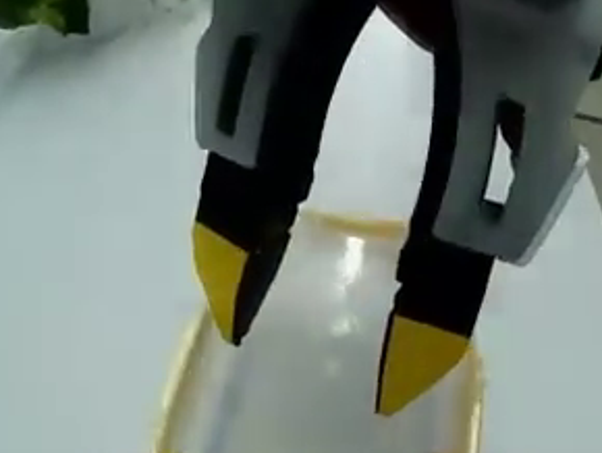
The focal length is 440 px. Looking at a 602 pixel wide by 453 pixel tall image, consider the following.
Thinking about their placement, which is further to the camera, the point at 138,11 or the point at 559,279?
the point at 138,11

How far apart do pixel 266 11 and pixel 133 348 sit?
213 millimetres

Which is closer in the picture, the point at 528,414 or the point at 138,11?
the point at 528,414

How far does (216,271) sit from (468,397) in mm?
161

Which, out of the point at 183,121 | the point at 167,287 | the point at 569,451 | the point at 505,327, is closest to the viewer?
the point at 569,451

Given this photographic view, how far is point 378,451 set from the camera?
0.198 m

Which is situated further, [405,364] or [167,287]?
[167,287]

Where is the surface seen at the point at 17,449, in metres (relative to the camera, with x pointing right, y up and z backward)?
(-0.173, -0.129, -0.198)

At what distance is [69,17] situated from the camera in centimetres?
45.4

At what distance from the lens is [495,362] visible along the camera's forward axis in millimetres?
224

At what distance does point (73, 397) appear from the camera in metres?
0.221

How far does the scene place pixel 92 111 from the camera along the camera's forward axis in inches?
15.88

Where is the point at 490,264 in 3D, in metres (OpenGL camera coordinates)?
(0.043, -0.008, -0.093)

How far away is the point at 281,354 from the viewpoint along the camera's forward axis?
0.236 metres

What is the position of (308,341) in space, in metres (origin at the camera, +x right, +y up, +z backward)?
(0.004, -0.064, -0.240)

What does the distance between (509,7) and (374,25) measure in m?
0.466

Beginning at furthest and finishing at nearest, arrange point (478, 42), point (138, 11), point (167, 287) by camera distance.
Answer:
point (138, 11)
point (167, 287)
point (478, 42)

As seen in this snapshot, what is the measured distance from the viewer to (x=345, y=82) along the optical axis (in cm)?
40.3

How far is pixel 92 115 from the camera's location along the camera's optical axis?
39.8 cm

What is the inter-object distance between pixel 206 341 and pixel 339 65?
0.601 feet

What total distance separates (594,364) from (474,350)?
0.083m

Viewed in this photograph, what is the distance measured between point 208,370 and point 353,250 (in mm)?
117

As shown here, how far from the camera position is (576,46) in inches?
2.49
